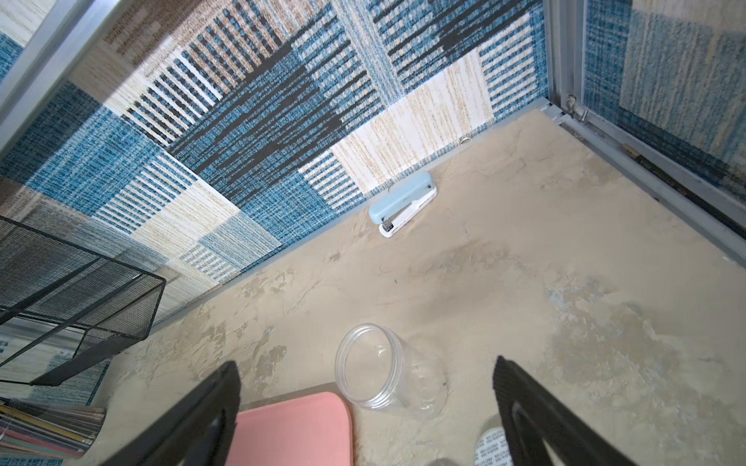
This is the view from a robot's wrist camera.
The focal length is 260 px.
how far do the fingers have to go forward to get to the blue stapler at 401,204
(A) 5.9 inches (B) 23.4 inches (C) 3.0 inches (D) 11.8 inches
D
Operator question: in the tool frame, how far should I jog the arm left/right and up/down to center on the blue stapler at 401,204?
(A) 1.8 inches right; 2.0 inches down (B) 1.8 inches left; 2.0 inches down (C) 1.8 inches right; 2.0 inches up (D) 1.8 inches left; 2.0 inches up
A
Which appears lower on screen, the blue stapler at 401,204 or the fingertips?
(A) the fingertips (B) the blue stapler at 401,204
A
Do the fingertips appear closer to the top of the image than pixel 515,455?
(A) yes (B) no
A
